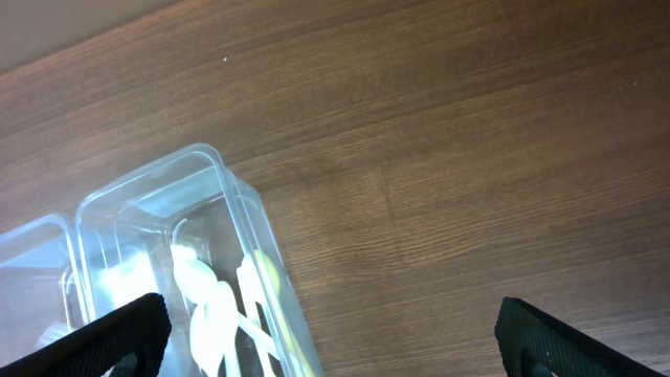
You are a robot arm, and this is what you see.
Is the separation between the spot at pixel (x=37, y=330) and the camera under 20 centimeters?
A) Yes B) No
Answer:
B
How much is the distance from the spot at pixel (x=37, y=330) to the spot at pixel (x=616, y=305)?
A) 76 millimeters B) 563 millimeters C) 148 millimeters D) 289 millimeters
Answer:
B
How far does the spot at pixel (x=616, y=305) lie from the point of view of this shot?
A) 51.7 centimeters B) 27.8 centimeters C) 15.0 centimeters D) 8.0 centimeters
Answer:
B
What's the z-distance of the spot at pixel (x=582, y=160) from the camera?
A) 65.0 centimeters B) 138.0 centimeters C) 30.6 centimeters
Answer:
C
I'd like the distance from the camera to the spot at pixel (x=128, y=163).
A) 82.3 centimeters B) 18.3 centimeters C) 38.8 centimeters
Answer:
C
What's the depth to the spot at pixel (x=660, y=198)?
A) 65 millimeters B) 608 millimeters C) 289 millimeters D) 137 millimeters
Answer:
C
